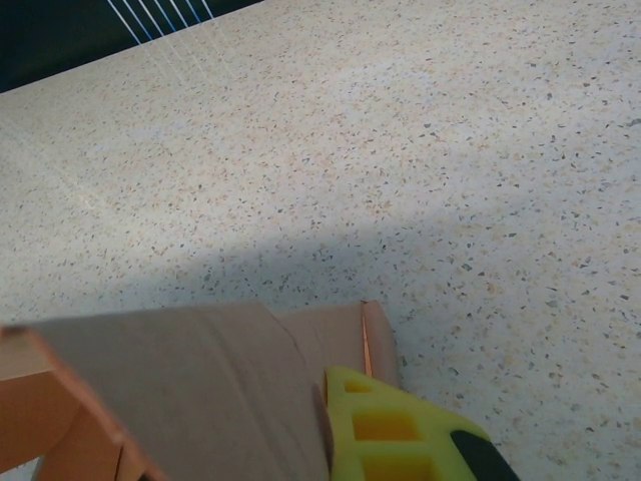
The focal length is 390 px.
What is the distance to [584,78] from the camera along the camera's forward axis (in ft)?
0.759

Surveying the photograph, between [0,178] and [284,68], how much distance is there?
33.7cm

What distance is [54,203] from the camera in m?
0.357

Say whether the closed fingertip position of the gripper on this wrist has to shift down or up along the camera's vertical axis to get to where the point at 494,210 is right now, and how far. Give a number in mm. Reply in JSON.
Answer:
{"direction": "up", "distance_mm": 52}

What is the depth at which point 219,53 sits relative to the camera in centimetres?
40.3

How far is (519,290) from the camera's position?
181 millimetres

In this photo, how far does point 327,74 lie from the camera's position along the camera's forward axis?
0.320m

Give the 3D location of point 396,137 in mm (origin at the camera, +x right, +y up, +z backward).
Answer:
(49, 70, -257)

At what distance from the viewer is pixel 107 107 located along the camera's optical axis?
42.5cm

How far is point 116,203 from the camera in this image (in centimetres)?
32.4

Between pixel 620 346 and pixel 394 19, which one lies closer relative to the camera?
pixel 620 346

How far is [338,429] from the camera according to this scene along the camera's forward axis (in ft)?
0.213

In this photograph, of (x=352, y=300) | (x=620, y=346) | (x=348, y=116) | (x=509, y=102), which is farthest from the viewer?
(x=348, y=116)

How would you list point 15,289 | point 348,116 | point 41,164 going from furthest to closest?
point 41,164 → point 15,289 → point 348,116

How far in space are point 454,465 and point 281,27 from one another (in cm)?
41.9

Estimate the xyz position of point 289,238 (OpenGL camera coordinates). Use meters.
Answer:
(-0.020, 0.003, -0.242)

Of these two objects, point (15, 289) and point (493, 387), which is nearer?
point (493, 387)

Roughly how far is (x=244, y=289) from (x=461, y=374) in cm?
12.8

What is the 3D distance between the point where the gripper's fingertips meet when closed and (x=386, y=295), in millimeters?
113

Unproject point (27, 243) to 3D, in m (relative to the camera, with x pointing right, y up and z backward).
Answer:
(-0.257, 0.001, -0.339)

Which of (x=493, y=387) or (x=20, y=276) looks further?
(x=20, y=276)

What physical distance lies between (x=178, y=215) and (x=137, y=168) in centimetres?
8.8

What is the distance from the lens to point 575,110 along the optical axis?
0.222 m

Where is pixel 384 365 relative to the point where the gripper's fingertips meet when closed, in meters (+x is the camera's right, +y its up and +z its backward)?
(0.026, -0.018, -0.077)

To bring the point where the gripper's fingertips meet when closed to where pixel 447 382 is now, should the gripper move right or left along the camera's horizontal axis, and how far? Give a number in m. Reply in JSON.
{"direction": "right", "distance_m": 0.053}

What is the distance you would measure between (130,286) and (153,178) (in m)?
0.101

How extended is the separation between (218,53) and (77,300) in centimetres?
27.8
